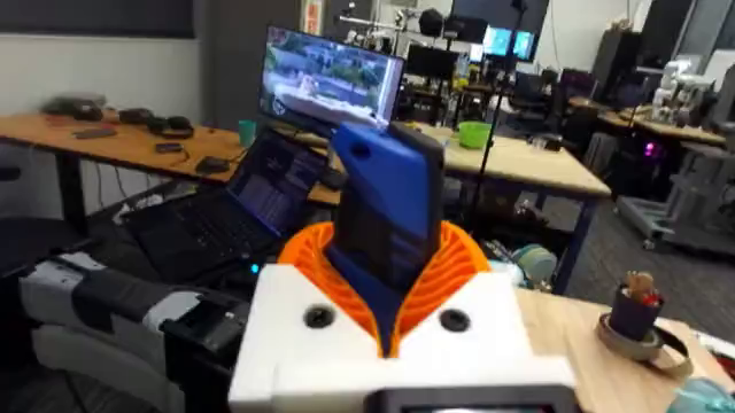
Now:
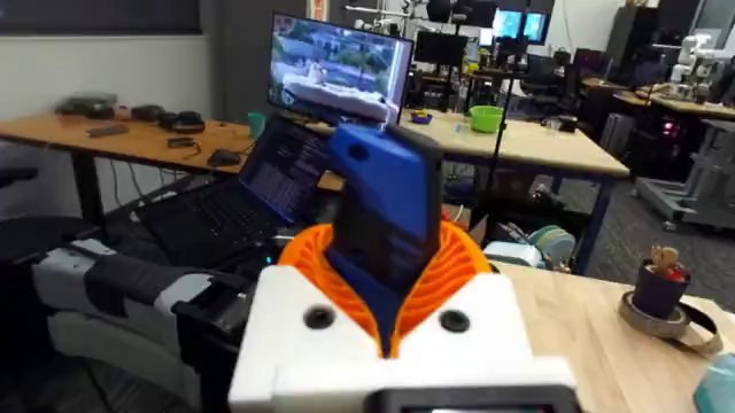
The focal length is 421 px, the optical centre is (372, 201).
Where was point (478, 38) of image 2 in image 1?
[468, 53]
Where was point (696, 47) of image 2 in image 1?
[677, 73]
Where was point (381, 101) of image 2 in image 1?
[372, 115]
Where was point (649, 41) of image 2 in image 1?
[633, 64]
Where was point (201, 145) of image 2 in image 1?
[189, 151]
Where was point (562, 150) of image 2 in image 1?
[546, 168]
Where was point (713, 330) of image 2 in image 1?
[685, 354]
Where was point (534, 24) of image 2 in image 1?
[523, 42]
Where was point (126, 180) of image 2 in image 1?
[111, 183]
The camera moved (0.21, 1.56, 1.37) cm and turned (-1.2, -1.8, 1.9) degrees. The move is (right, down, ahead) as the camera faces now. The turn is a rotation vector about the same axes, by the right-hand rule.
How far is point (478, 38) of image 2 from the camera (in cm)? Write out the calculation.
Match in image 1: (468, 53)
Lens distortion: small
Corrected for the turn = (468, 53) rotated by (1.2, 1.8, -1.9) degrees = (478, 38)
Shift in x = 478 - 478 = 0 px, too small to triangulate
Depth by eye ≈ 584.4 cm
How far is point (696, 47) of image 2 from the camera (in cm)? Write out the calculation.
Match in image 1: (677, 73)
Lens distortion: small
Corrected for the turn = (677, 73) rotated by (1.2, 1.8, -1.9) degrees = (695, 50)
Shift in y = 50 - 47 = 3 px, too small to triangulate
Depth by eye ≈ 487.5 cm
